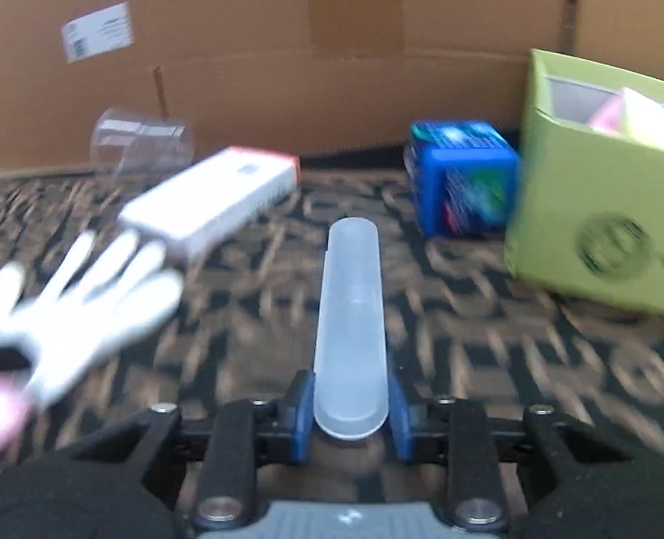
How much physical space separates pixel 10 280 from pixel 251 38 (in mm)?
247

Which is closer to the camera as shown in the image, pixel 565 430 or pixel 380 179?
pixel 565 430

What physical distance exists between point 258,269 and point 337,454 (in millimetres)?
125

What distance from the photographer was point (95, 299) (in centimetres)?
20.6

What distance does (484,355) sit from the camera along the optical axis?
17.8cm

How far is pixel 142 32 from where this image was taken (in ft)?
1.032

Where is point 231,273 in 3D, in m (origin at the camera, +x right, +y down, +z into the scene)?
(-0.054, 0.002, 0.235)

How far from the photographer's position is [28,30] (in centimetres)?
31.7

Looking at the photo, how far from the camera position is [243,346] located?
7.50 inches

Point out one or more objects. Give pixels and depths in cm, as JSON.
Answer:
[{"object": "green box", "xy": [662, 235], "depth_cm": 16.0}, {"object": "blue box", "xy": [463, 179], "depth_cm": 22.7}]

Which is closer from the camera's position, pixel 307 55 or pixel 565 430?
pixel 565 430

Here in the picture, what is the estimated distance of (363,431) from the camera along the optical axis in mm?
131

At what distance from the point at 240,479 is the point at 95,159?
35.5cm

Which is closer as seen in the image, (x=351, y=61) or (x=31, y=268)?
(x=31, y=268)

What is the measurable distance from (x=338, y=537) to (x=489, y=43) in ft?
1.085

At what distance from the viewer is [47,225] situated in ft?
0.978

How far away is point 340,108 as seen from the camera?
33.5 cm

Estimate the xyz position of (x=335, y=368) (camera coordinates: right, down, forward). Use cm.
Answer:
(0.1, 3.2, 14.0)
